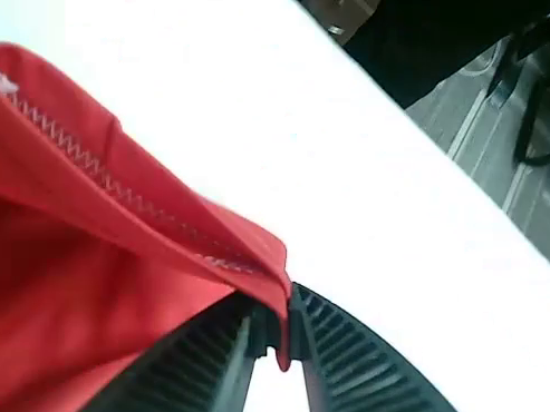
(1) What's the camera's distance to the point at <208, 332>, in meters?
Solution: It's 0.110 meters away.
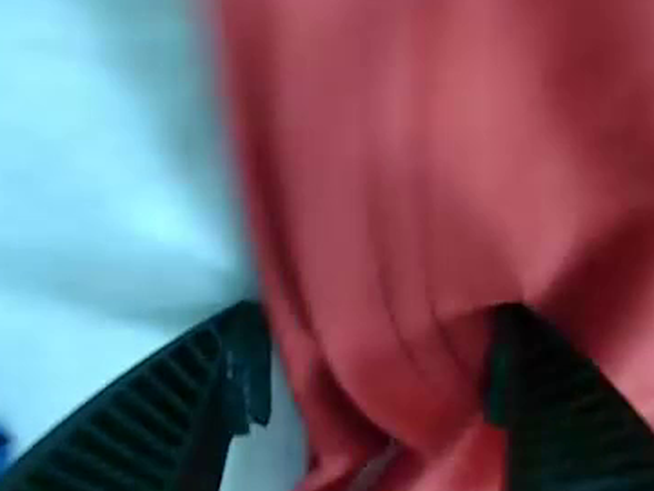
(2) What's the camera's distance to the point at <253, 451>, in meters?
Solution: It's 0.143 meters away.
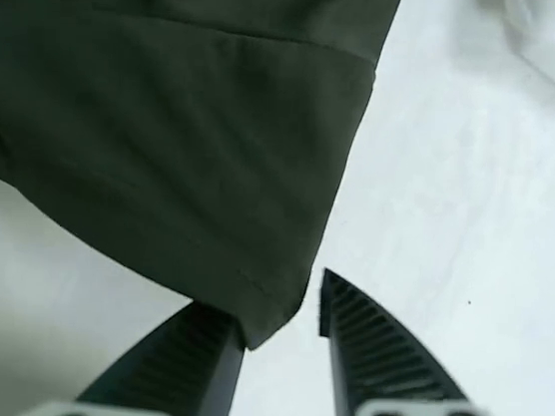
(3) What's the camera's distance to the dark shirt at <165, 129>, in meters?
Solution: It's 0.148 meters away.
